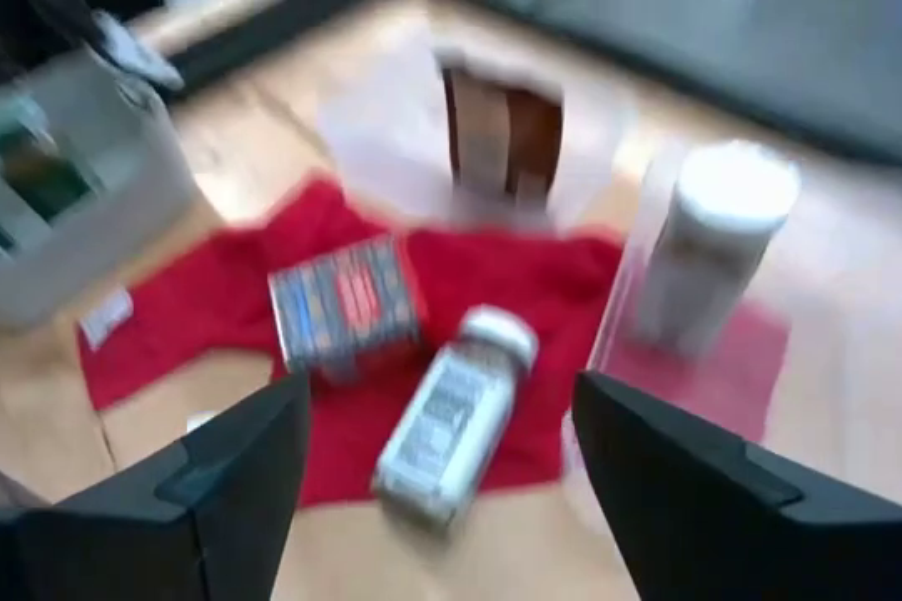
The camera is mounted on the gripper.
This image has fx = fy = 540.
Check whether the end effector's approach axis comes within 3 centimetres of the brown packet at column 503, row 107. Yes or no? No.
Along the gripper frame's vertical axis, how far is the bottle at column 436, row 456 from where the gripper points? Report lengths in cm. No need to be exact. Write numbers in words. Down ten centimetres.
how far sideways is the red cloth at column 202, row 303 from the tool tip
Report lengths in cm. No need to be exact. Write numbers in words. Left fourteen centimetres.
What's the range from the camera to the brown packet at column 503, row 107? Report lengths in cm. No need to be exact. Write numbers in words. Twenty-nine centimetres.
